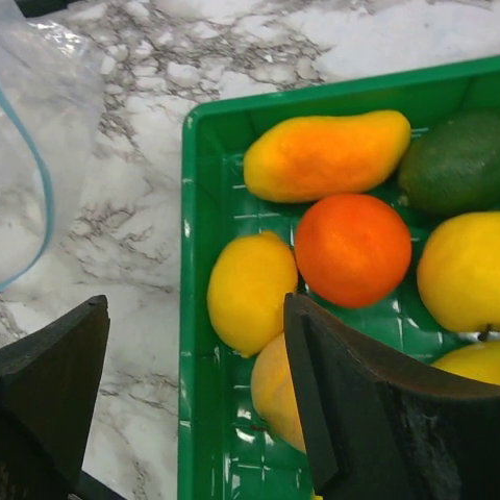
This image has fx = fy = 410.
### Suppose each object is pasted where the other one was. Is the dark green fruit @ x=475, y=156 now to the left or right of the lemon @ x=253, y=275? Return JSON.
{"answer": "left"}

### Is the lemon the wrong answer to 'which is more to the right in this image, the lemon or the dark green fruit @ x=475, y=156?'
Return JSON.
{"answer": "yes"}

